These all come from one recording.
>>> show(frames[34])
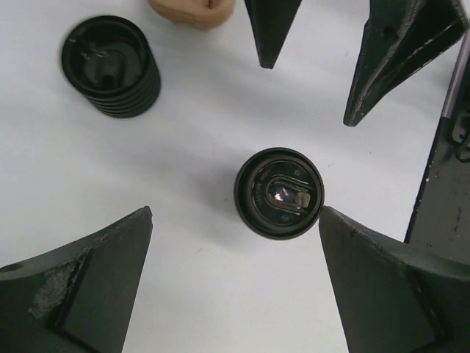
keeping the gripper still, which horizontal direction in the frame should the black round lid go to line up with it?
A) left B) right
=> A)
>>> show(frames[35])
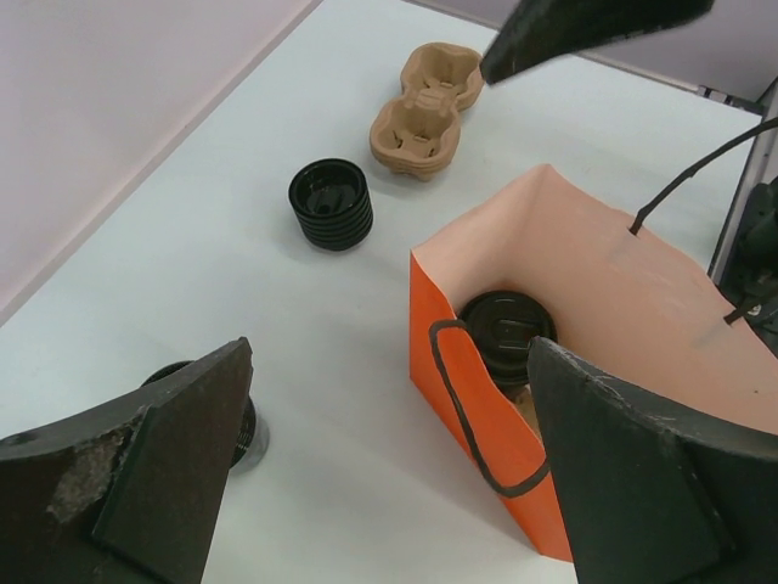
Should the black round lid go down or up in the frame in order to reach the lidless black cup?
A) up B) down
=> A)
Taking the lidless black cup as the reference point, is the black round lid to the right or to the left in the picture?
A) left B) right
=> B)
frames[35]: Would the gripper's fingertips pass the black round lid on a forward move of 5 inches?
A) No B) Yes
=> A)
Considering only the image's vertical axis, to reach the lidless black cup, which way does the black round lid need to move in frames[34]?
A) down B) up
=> B)
